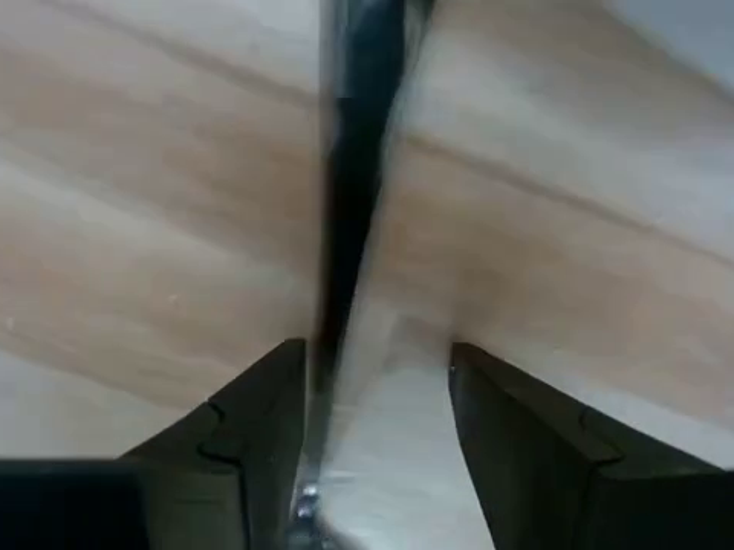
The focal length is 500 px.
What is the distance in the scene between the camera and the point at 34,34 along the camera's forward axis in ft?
0.29

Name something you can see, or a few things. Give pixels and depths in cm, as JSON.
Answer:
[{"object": "thin dark strip", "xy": [357, 184], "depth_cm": 10.0}]

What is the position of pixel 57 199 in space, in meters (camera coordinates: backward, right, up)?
(-0.100, -0.066, 0.016)

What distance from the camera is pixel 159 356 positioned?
4.43 inches

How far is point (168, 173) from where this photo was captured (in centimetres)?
9.9

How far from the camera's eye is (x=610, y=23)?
0.296ft

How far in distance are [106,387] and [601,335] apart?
115 millimetres

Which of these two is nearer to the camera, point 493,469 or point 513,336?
point 493,469

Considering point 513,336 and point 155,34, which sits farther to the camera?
point 513,336

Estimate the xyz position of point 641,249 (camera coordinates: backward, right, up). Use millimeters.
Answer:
(-104, 55, 5)

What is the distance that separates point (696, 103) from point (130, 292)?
0.391 ft

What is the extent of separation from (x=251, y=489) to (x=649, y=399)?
0.10 metres

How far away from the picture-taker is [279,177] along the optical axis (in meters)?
0.10

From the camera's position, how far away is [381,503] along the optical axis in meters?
0.13

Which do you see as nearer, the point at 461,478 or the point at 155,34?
the point at 155,34

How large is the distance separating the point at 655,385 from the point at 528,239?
1.82 inches

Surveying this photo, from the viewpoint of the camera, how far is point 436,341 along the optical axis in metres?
0.11

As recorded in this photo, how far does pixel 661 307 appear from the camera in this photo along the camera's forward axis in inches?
4.27
